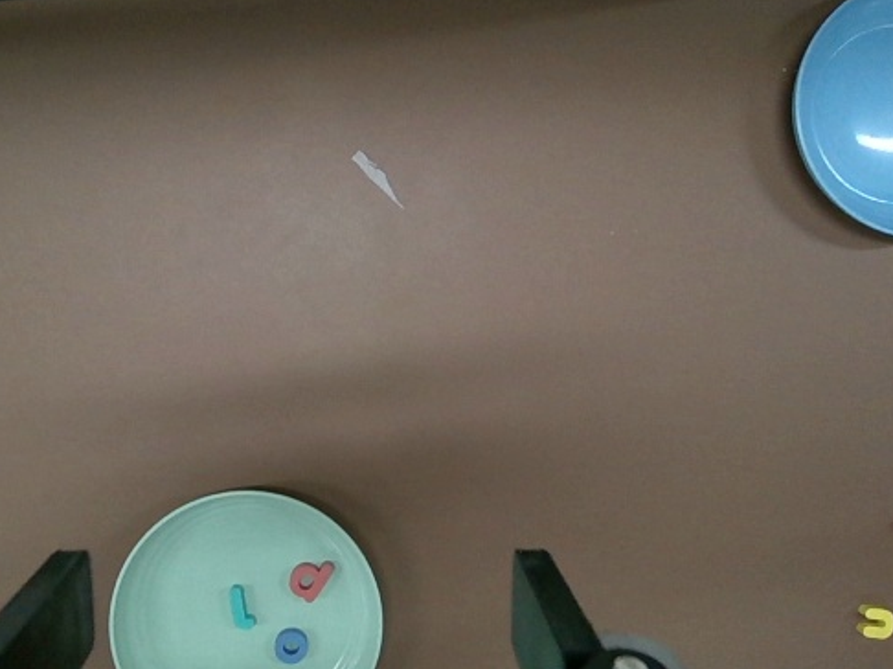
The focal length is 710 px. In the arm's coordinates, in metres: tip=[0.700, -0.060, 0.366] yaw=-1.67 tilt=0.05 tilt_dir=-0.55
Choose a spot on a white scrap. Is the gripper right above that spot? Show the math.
White scrap: pixel (362, 160)
Where the gripper would land: (326, 358)
Offset right in the image ≈ 0.031 m
Offset up in the image ≈ 0.149 m
Image right, in the arm's axes = (cos(yaw), sin(yaw)) = (cos(-1.67), sin(-1.67)) = (-0.099, -0.995)
Image up, in the arm's axes = (-sin(yaw), cos(yaw)) = (0.995, -0.099)
Move = offset right × image right + offset up × image up = 0.031 × (-0.099, -0.995) + 0.149 × (0.995, -0.099) = (0.145, -0.046) m
New position = tip + move = (0.700, -0.060) + (0.145, -0.046) = (0.845, -0.106) m
Distance to move = √(0.145² + (-0.046)²) = 0.152 m
Lined up (within 0.02 m)? 0.152 ≥ 0.02, so no
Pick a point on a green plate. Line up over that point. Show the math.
Green plate: pixel (206, 601)
Where the gripper would land: (326, 358)
Offset right in the image ≈ -0.094 m
Offset up in the image ≈ -0.179 m
Image right, in the arm's axes = (cos(yaw), sin(yaw)) = (cos(-1.67), sin(-1.67)) = (-0.099, -0.995)
Image up, in the arm's axes = (-sin(yaw), cos(yaw)) = (0.995, -0.099)
Move = offset right × image right + offset up × image up = -0.094 × (-0.099, -0.995) + (-0.179) × (0.995, -0.099) = (-0.169, 0.111) m
New position = tip + move = (0.700, -0.060) + (-0.169, 0.111) = (0.531, 0.051) m
Distance to move = √((-0.169)² + 0.111²) = 0.202 m
Already lined up (within 0.02 m)? 0.202 ≥ 0.02, so no
